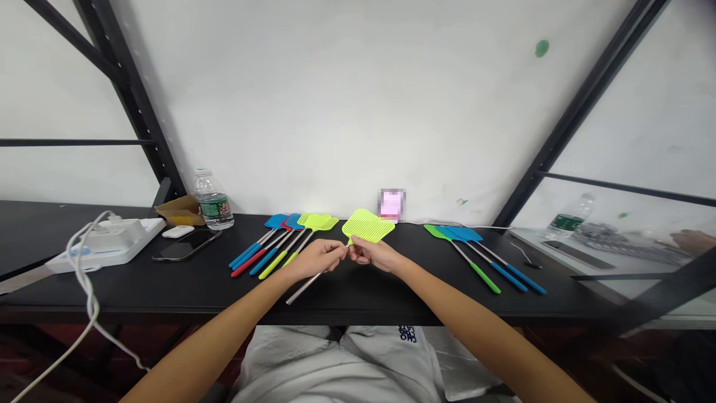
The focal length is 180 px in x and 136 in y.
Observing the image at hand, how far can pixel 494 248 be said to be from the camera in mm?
550

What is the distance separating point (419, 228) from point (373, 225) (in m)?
0.31

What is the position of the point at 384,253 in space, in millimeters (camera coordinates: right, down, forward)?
(44, 132, 348)

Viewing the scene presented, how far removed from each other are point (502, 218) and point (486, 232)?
0.10m

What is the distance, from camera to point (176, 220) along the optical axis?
1.687 ft

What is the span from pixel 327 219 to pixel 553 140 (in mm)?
761

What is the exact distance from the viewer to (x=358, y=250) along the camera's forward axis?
0.40m

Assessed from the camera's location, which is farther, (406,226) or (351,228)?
(406,226)

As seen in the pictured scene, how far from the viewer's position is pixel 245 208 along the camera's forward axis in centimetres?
63.5

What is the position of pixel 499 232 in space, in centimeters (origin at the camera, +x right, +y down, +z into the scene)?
(54.6, 15.7, 70.9)

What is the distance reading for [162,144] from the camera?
19.67 inches

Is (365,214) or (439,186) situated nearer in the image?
(365,214)

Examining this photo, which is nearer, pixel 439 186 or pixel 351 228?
pixel 351 228

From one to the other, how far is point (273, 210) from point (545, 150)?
91.4 cm

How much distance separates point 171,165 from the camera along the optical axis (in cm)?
53.3

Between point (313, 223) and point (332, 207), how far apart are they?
0.10 metres

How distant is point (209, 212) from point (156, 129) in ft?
1.06

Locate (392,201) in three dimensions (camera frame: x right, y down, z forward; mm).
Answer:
(108, -1, 619)

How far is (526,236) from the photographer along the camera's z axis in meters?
0.68

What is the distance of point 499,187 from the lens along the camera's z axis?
2.074 ft

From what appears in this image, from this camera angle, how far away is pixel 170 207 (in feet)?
1.65
